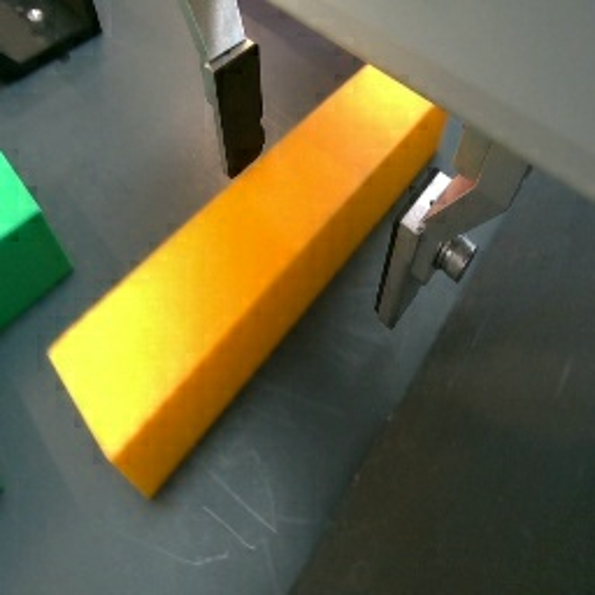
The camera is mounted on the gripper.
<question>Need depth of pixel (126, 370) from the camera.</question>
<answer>10.9 cm.</answer>
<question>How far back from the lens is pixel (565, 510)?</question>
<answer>8.0 cm.</answer>
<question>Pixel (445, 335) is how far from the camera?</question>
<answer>14.4 cm.</answer>
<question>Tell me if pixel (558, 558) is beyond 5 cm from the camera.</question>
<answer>Yes.</answer>
